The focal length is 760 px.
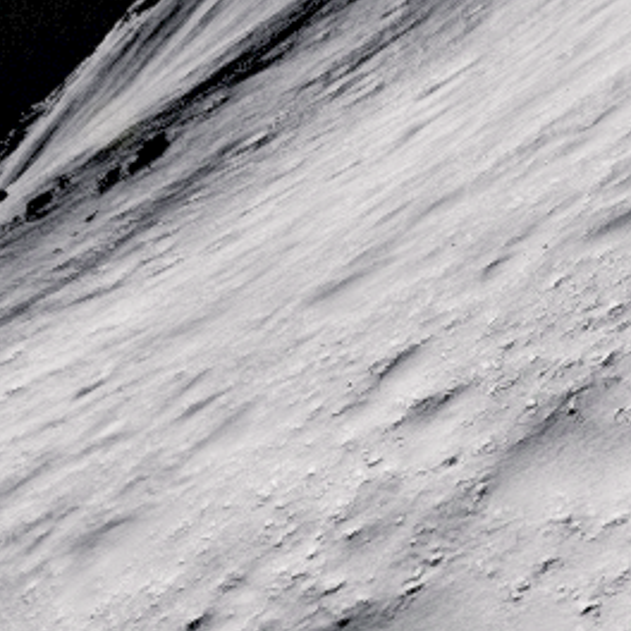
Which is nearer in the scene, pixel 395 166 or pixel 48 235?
pixel 395 166

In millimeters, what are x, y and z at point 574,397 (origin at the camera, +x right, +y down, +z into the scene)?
(1527, 477, 5112)

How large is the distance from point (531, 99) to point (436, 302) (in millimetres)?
5826

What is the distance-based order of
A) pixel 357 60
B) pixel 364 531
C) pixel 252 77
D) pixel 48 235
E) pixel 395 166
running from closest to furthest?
pixel 364 531 < pixel 395 166 < pixel 357 60 < pixel 48 235 < pixel 252 77

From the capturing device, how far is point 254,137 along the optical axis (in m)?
29.7

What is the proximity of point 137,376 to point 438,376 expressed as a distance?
293 inches

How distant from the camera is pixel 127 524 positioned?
7.67 m

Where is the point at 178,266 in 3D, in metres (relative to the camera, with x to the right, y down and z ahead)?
(-3.65, -1.30, 19.56)

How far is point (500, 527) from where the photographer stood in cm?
455

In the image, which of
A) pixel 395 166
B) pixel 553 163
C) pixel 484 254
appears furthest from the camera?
pixel 395 166

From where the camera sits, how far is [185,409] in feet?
31.4

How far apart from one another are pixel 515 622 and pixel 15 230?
132 ft

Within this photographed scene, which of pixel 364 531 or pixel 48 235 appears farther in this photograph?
pixel 48 235

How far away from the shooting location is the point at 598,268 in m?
6.28

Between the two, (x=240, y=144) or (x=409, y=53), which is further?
(x=240, y=144)

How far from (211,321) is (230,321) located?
95cm

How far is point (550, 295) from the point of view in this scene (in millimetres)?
6387

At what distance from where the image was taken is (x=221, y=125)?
3495 cm

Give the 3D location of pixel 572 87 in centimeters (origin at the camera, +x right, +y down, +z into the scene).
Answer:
(345, -320, 1115)

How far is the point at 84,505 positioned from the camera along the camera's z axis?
8851 mm

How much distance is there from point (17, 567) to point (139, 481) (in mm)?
1727

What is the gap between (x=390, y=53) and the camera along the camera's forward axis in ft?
89.4

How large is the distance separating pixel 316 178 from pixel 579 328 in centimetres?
1333
